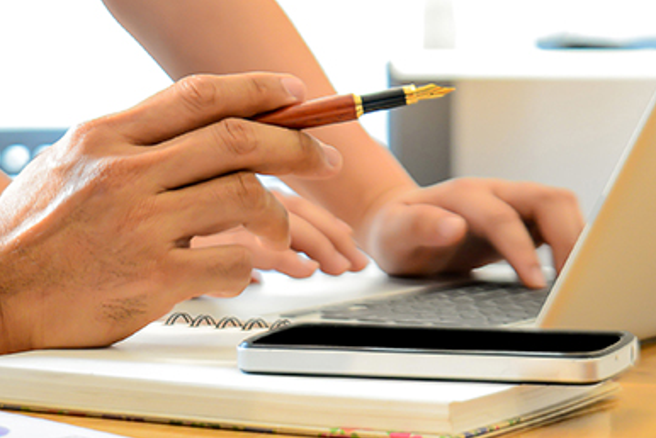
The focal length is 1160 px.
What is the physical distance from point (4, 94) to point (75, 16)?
212 mm

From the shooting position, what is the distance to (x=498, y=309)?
0.68 m

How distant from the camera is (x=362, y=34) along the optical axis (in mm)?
2223

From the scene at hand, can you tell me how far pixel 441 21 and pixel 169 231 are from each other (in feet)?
5.46

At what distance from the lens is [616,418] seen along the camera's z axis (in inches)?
19.4

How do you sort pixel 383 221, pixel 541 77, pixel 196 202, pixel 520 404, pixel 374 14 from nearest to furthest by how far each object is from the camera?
pixel 520 404 → pixel 196 202 → pixel 383 221 → pixel 541 77 → pixel 374 14

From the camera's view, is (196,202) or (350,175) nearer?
(196,202)

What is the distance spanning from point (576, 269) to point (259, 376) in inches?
6.5

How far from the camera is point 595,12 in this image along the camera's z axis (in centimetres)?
207

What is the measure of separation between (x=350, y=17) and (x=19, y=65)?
666mm

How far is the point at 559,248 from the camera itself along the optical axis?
2.65 feet

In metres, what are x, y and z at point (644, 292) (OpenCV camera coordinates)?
(0.17, 0.04, 0.63)

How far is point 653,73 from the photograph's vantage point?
1726mm

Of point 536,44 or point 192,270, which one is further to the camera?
point 536,44

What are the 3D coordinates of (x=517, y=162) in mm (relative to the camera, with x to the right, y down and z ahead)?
(301, -91, 1857)

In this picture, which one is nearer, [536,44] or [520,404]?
[520,404]

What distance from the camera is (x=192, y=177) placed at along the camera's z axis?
23.4 inches

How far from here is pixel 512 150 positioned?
1864 millimetres

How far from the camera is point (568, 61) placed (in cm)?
177

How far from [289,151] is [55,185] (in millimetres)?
120

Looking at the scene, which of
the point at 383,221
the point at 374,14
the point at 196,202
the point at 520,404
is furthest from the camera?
the point at 374,14

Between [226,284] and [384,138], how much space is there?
1558mm

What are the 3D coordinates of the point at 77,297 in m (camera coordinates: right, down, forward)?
(-0.13, 0.04, 0.59)
